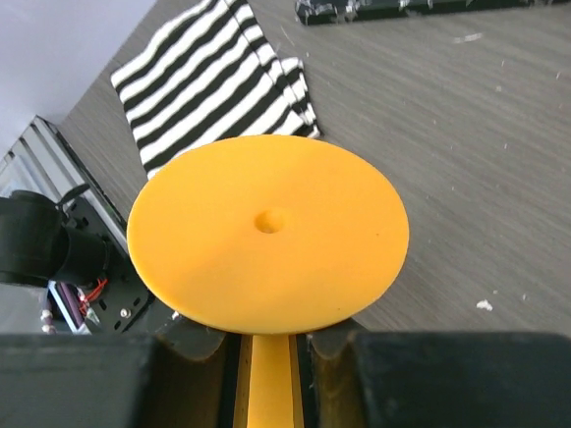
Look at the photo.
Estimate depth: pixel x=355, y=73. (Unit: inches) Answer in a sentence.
From where the picture was taken, pixel x=355, y=73 is about 15.6 inches away.

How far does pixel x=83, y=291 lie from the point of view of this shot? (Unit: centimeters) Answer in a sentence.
Pixel x=83, y=291 has a depth from the camera of 45.0 centimeters.

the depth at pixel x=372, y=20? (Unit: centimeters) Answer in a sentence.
From where the picture was taken, pixel x=372, y=20 is about 40.3 centimeters away.

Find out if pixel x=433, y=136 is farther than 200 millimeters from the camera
yes

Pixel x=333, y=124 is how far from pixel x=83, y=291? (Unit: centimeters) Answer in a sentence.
The actual distance between pixel x=83, y=291 and pixel x=333, y=124 is close to 34.8 centimeters.

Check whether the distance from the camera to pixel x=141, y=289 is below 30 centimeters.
no

